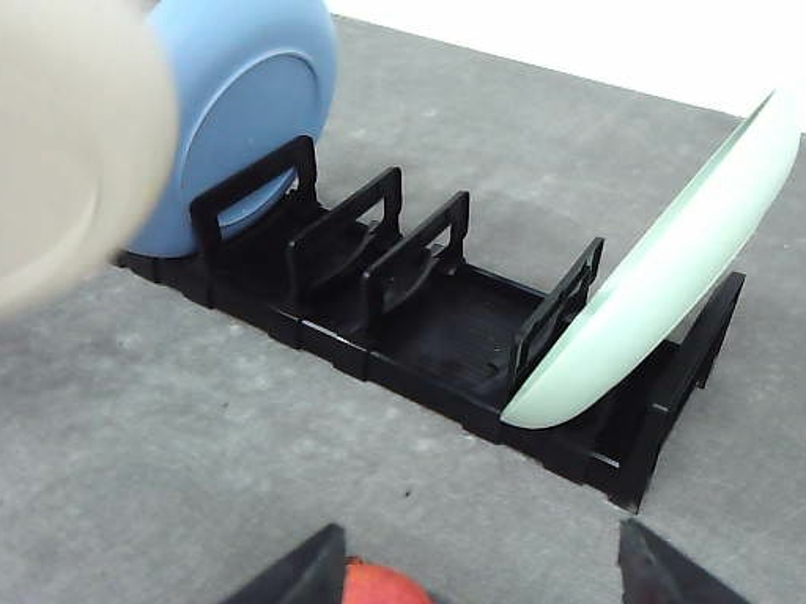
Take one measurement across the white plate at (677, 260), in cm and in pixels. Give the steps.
True size ≈ 15.8 cm
Edge pixels: (539, 427), (794, 121)
Size in pixels = √((794 − 539)² + (427 − 121)²) = 398 px
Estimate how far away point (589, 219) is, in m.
0.553
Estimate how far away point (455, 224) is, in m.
0.441
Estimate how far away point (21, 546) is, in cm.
33.9
